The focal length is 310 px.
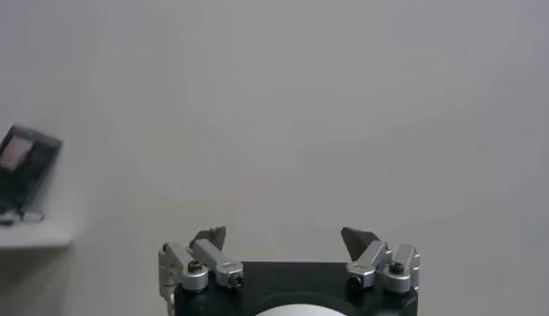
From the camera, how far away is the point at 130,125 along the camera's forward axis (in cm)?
59.6

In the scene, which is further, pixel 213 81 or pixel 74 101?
pixel 74 101

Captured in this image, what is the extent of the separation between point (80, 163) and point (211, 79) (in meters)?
0.341

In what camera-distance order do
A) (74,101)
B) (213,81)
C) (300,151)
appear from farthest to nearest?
(74,101) > (213,81) > (300,151)

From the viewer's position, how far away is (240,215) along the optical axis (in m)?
0.496

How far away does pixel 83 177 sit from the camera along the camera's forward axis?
626 millimetres

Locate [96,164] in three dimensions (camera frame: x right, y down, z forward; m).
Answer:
(-0.362, 0.012, 0.618)

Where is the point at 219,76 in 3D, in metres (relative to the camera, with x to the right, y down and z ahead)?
(-0.095, -0.141, 0.536)

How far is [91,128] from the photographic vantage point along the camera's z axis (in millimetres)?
630

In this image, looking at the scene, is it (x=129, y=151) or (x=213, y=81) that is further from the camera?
(x=129, y=151)

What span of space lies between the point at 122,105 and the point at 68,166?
18.6 centimetres

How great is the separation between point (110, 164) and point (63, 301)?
0.301 meters

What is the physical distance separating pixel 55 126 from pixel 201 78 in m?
0.377

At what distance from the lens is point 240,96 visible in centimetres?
51.5

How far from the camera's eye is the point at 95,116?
2.063ft

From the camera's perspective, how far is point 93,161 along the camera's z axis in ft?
2.035

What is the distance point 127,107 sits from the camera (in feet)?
1.977
